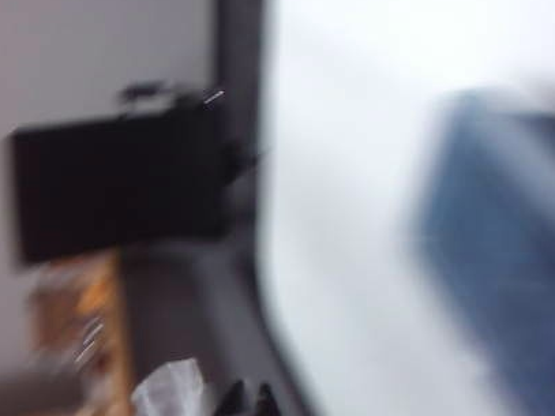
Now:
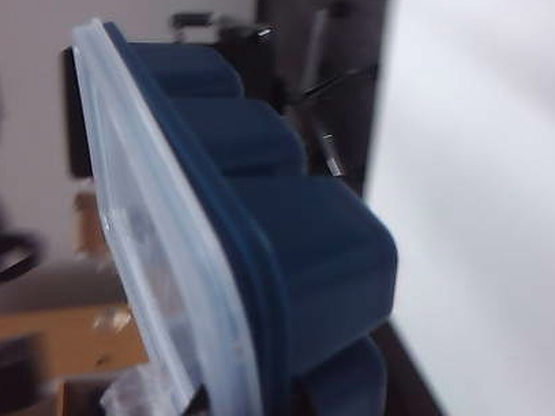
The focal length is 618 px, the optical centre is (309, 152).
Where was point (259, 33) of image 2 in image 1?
[205, 101]
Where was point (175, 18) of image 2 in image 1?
[121, 95]
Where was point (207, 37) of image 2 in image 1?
[160, 106]
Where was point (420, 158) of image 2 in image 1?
[302, 181]
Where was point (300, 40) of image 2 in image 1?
[252, 105]
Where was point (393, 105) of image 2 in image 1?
[277, 135]
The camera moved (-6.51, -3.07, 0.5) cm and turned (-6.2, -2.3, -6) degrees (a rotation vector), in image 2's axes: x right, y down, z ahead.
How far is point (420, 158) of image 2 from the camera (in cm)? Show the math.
Same point in image 1: (302, 181)
Lens distortion: small
Corrected for the turn = (302, 181) rotated by (6.2, 2.3, 6) degrees = (327, 115)
Shift in x = 327 - 420 = -93 px
Pixels from centre = 327 - 309 = 18 px
Depth = (focal length * move right - pixels from centre * move ahead) / shift = (618 * (-6.51) - 18 * 0.5) / (-93) = (-4023.18 - 9) / (-93) = -4032.18 / (-93) = 43.4 cm
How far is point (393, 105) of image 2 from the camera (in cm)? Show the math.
Same point in image 1: (277, 135)
Lens distortion: small
Corrected for the turn = (277, 135) rotated by (6.2, 2.3, 6) degrees = (307, 66)
Shift in x = 307 - 393 = -86 px
Pixels from centre = 307 - 309 = -2 px
Depth = (focal length * move right - pixels from centre * move ahead) / shift = (618 * (-6.51) - (-2) * 0.5) / (-86) = (-4023.18 - (-1)) / (-86) = -4022.18 / (-86) = 46.8 cm
